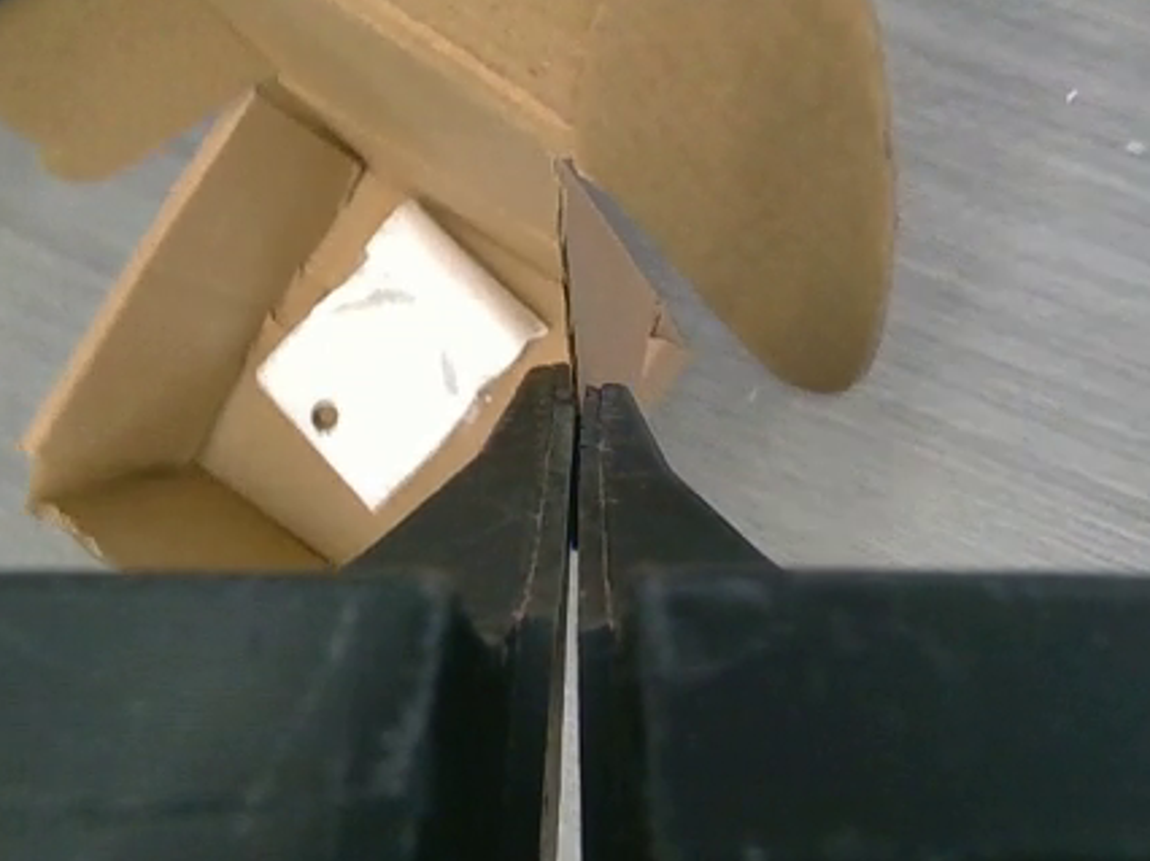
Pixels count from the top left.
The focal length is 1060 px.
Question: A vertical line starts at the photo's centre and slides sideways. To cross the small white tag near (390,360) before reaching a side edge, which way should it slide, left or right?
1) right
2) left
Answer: 2)

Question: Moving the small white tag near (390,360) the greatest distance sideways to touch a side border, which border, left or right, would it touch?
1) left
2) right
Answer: 2)

